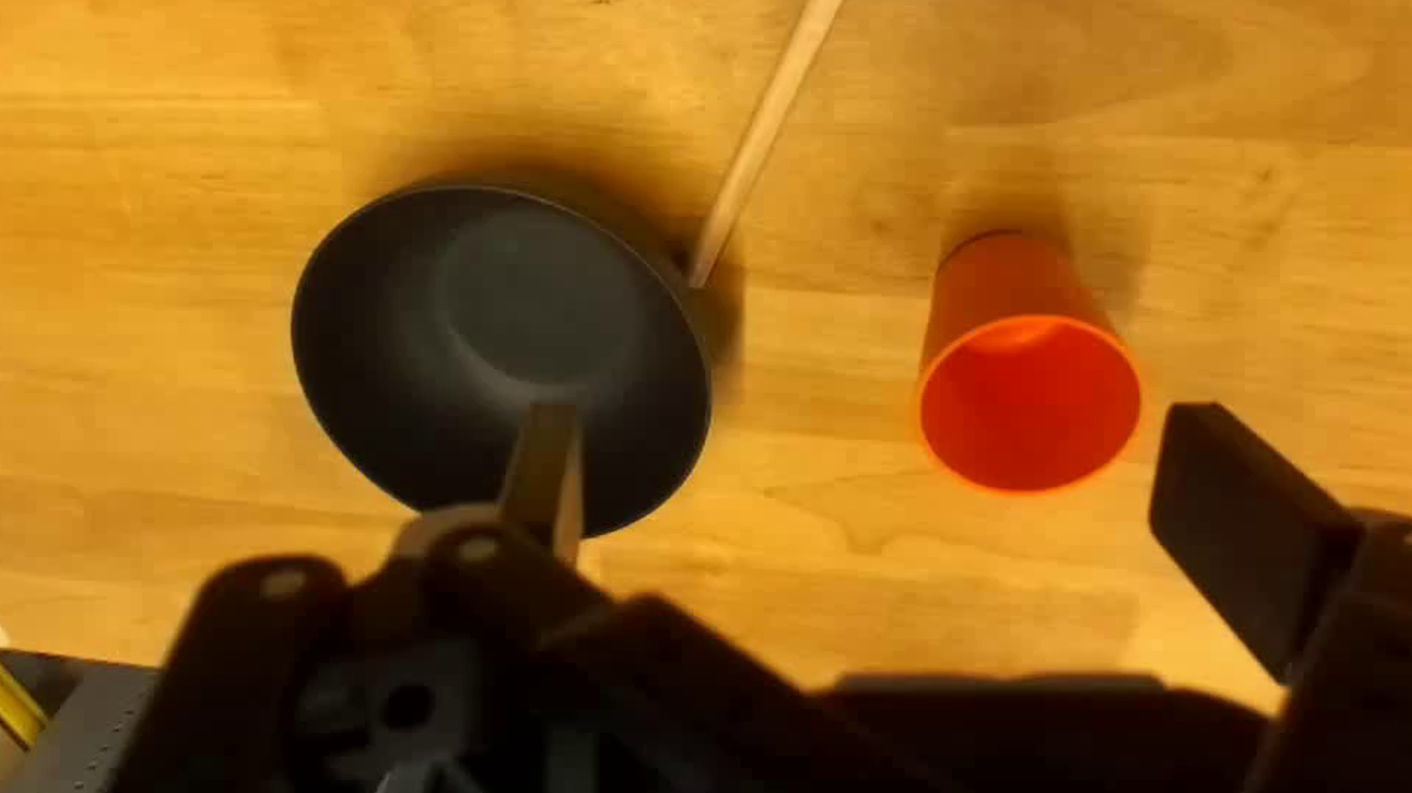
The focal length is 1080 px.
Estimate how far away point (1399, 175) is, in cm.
39.3
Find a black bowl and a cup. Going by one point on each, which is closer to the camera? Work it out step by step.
Black bowl: at (490, 302), depth ≈ 48.2 cm
Cup: at (1025, 368), depth ≈ 43.3 cm
Compare the depths: 43.3 < 48.2
Closer to the camera: cup
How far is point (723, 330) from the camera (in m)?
0.47
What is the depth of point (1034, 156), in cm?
41.0
